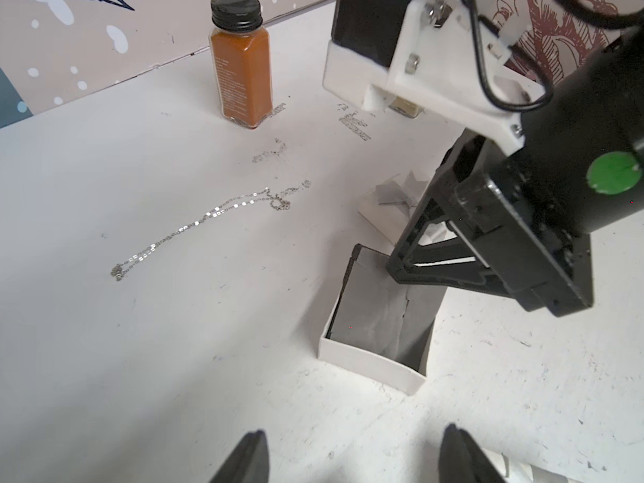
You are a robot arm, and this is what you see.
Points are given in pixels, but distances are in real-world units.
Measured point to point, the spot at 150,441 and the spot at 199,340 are 6.1 cm apart.
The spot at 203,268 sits 28.9 cm from the camera.
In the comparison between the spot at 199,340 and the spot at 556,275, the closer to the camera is the spot at 556,275.
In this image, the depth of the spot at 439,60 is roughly 13.8 cm.
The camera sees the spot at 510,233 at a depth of 12.1 cm.
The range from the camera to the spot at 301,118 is 40.4 cm.
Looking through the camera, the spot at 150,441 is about 21.9 cm away.
